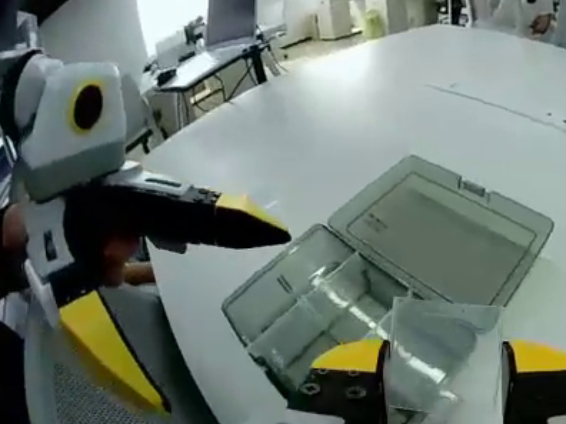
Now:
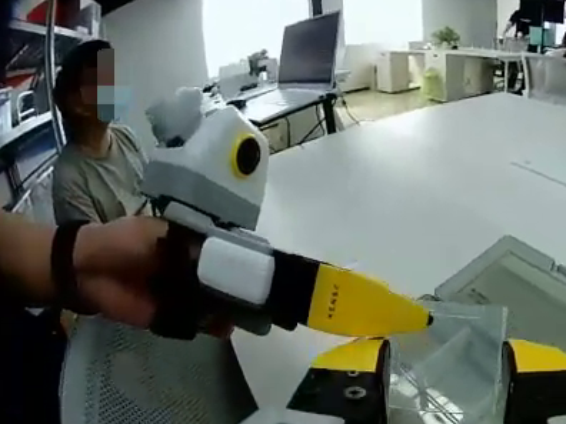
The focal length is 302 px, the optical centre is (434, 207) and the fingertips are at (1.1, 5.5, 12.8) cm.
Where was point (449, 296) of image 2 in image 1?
[344, 224]
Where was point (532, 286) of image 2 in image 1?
[444, 208]
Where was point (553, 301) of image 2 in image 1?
[467, 223]
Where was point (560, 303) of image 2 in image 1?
[475, 225]
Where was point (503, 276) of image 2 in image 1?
[408, 198]
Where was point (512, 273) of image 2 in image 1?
[421, 195]
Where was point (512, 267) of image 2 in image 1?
[421, 189]
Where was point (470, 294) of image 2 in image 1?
[368, 221]
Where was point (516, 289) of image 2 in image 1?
[422, 211]
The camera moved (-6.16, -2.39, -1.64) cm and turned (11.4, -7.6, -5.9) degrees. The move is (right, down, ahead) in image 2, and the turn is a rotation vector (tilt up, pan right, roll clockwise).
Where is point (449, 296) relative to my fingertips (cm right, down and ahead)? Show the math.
Same point in image 1: (344, 224)
Lens distortion: small
Corrected for the turn = (344, 224) rotated by (-11.4, 7.6, 5.9) degrees = (380, 277)
Shift in x = 380 - 449 = -69 px
Pixels from centre = 380 - 434 = -54 px
Depth = (focal length * move right - pixels from centre * move ahead) / shift = (302 * (-6.16) - (-54) * (-1.64)) / (-69) = (-1860.32 - 88.56) / (-69) = -1948.88 / (-69) = 28.2 cm
Right of the camera ~ 1.5 cm
Down from the camera ~ 8.6 cm
Offset = (right, down, depth) - fingertips = (1.5, 8.6, 28.2) - (1.1, 5.5, 12.8) = (0.4, 3.1, 15.4) cm
Would the fingertips close on that exact spot? no
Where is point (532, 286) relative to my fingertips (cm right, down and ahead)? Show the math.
Same point in image 1: (444, 208)
Lens distortion: too large to triangulate
Depth by eye ~ 28.5 cm
Right of the camera ~ 9.8 cm
Down from the camera ~ 8.0 cm
Offset = (right, down, depth) - fingertips = (9.8, 8.0, 28.5) - (1.1, 5.5, 12.8) = (8.7, 2.5, 15.7) cm
Would the fingertips close on that exact spot? no
